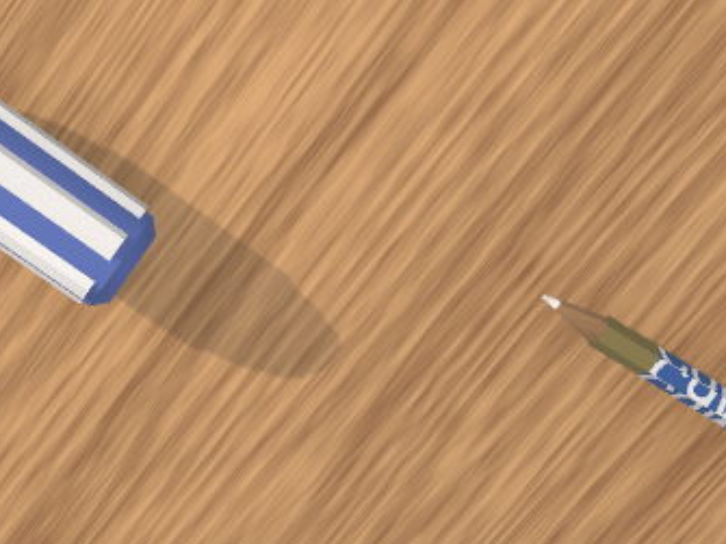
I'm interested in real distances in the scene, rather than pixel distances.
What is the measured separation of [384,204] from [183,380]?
0.06 meters

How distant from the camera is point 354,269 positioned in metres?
0.23

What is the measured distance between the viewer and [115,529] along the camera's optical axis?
237 mm

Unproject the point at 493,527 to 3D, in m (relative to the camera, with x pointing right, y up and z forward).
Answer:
(0.033, -0.065, 0.247)

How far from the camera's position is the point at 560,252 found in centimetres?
23.6

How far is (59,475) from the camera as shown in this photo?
233 millimetres

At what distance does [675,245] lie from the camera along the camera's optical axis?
9.38 inches

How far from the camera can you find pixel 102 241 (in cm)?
19.8

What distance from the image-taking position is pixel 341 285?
0.23 m

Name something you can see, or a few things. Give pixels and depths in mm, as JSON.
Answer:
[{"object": "pencil", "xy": [724, 406], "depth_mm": 239}]

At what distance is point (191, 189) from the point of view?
0.22m

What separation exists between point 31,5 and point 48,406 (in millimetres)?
91

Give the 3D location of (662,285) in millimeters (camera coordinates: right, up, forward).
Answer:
(70, -3, 240)
